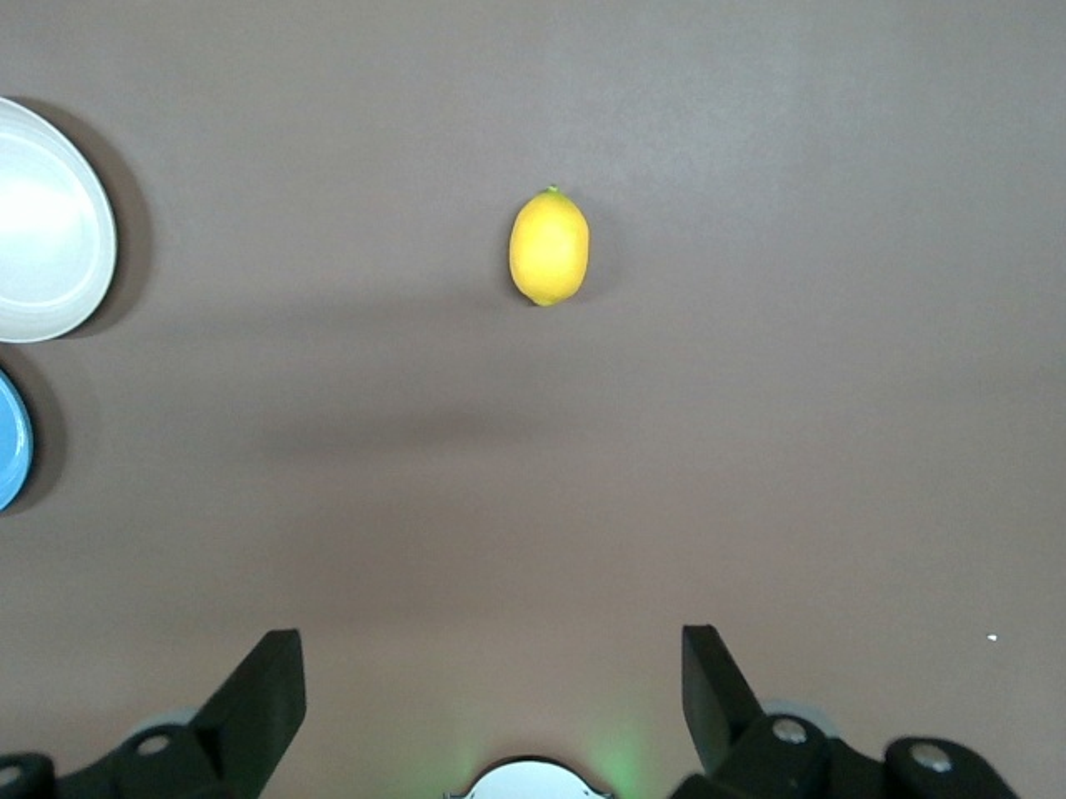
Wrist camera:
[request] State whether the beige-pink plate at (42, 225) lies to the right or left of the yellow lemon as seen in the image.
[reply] Left
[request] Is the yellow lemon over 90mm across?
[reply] Nope
